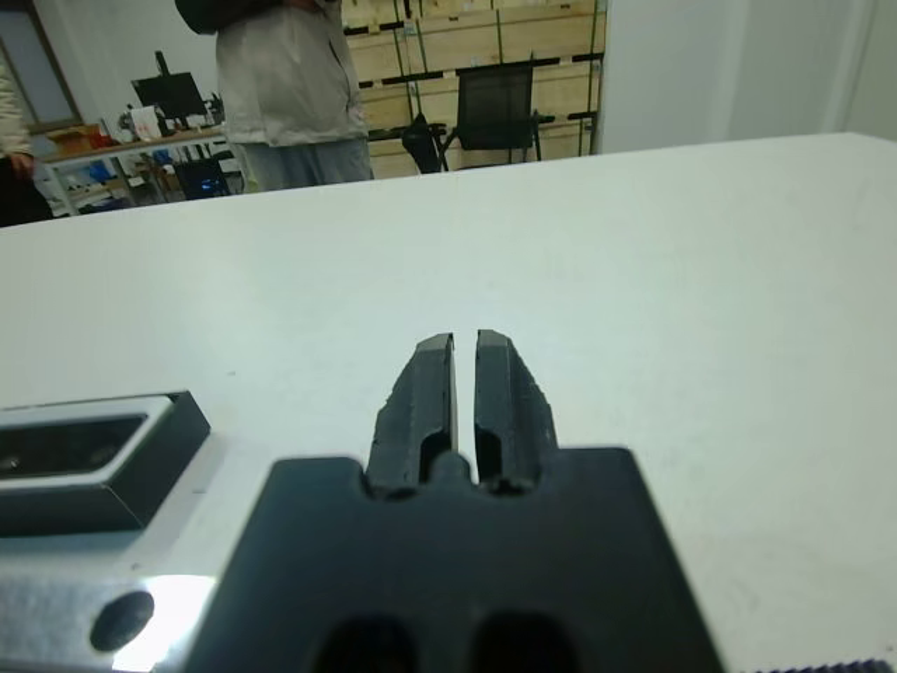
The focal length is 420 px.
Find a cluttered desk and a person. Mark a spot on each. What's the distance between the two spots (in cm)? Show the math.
Cluttered desk: at (142, 147), depth ≈ 259.0 cm
Person: at (282, 84), depth ≈ 114.1 cm
Difference in the image plane ≈ 163.5 cm
Depth difference = 259.0 - 114.1 = 144.9 cm
Total distance = sqrt(difference in the image plane^2 + depth difference^2) = sqrt(163.5^2 + 144.9^2) = 218.5 cm
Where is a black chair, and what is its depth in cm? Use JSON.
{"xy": [496, 112], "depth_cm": 222.6}
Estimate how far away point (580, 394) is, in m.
0.168
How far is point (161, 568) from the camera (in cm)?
12.1
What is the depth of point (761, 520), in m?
0.114
